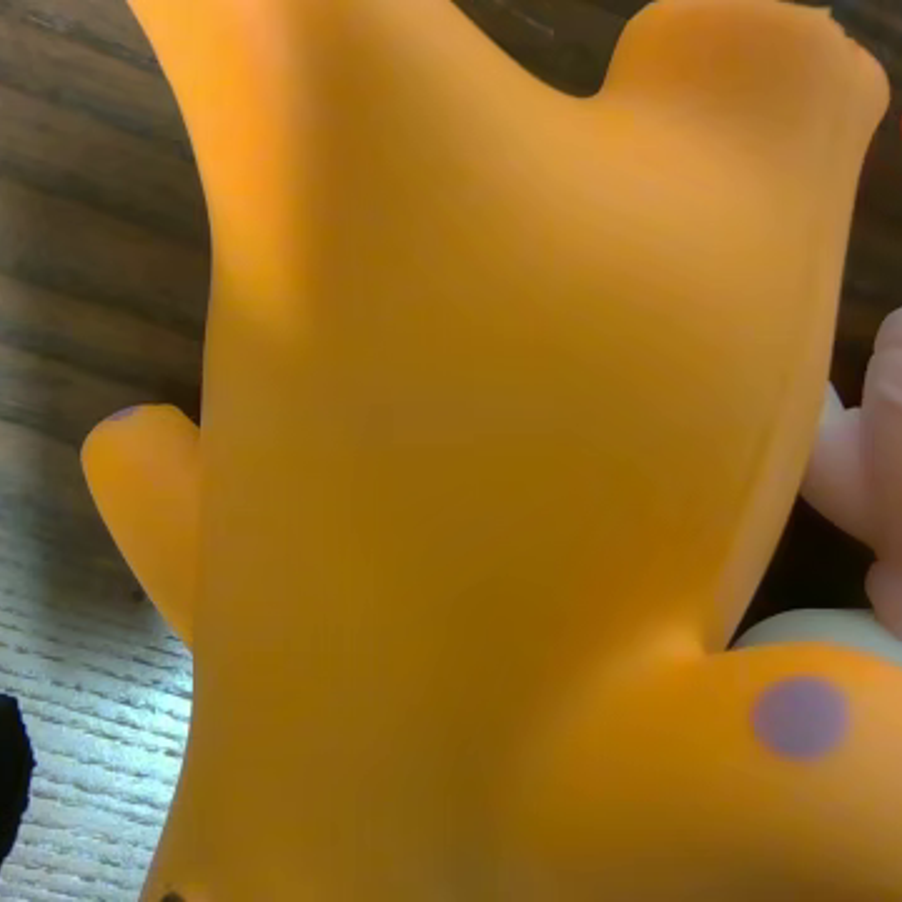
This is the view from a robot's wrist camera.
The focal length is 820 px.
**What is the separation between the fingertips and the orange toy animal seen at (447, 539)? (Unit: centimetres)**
About 3.5 centimetres.

